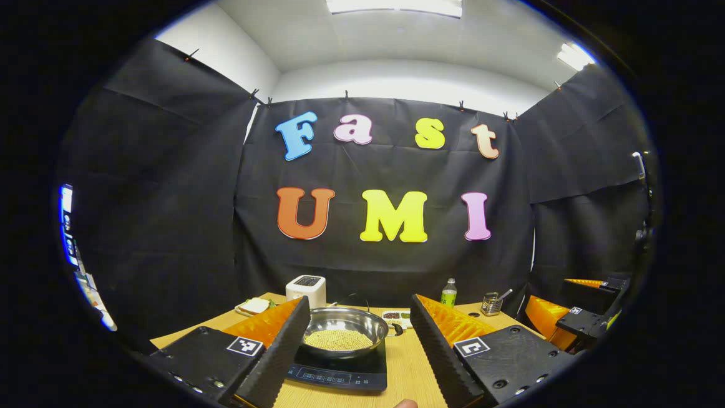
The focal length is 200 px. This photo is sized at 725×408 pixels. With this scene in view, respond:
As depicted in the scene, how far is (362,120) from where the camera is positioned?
111.5 cm

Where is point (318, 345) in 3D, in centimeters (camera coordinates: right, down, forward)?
(-11.4, 40.0, 37.3)

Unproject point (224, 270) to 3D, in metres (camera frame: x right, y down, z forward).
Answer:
(-0.729, 0.384, 0.813)

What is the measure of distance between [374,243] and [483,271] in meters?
0.65

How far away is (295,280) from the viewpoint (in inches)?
27.44

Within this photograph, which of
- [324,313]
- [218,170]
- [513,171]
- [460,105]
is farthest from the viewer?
[460,105]

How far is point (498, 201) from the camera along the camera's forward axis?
3.230 ft

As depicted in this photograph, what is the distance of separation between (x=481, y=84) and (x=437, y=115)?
88.5cm

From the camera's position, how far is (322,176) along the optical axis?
1.04 metres

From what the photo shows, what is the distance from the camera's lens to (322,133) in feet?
3.56

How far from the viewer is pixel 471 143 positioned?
1074 mm

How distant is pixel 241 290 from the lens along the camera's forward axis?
0.88 metres

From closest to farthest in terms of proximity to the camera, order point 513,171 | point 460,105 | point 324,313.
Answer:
point 324,313
point 513,171
point 460,105

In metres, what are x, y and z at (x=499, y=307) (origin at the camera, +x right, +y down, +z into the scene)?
(0.574, 0.484, 0.578)

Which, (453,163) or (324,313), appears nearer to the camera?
(324,313)

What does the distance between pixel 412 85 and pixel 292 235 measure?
1.53 meters

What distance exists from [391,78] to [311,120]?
2.958 feet

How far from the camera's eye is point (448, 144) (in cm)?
108.5

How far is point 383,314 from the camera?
0.70 metres

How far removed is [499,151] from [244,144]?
1.63 metres

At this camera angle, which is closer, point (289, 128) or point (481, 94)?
point (289, 128)

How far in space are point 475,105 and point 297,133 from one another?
130.7 centimetres

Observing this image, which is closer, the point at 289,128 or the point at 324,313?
the point at 324,313
